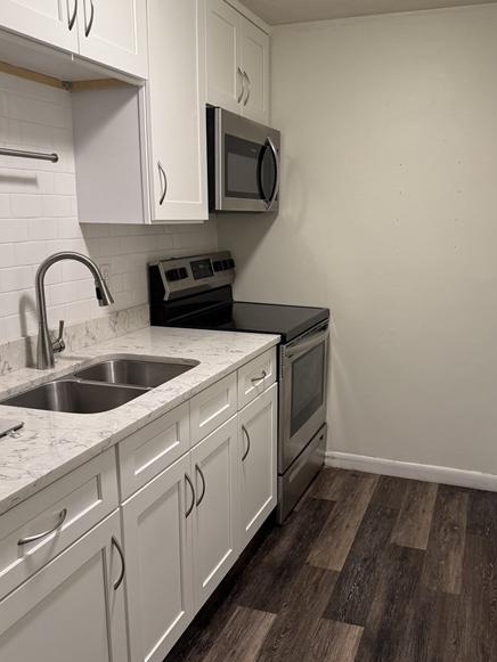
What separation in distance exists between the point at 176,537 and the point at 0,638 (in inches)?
27.8

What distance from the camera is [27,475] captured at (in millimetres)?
1241

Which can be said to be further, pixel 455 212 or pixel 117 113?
pixel 455 212

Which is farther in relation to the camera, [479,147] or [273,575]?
[479,147]

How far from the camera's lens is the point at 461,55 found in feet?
9.31

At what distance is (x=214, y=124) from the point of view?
256 cm

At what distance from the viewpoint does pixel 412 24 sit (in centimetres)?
290

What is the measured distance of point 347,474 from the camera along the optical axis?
3.35 m

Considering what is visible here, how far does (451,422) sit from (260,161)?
1.65m

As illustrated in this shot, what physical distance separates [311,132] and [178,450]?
200cm

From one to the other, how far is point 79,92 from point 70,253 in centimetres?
64

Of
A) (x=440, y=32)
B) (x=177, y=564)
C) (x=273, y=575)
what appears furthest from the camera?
(x=440, y=32)

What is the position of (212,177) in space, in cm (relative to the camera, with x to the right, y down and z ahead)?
(-15, -65, 260)

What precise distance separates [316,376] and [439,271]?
32.2 inches

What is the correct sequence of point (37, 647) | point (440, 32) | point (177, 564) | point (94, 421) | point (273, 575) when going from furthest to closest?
point (440, 32)
point (273, 575)
point (177, 564)
point (94, 421)
point (37, 647)

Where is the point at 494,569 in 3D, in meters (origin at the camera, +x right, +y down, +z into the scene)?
(1.01, 0.98, 2.44)

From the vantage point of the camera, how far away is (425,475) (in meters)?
3.24

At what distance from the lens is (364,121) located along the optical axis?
306cm

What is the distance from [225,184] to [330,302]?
0.97 metres

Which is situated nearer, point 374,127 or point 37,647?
point 37,647

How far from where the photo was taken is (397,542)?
265 cm

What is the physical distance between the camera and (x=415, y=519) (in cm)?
286

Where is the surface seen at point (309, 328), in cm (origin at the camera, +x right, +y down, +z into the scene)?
(30, -1, 295)
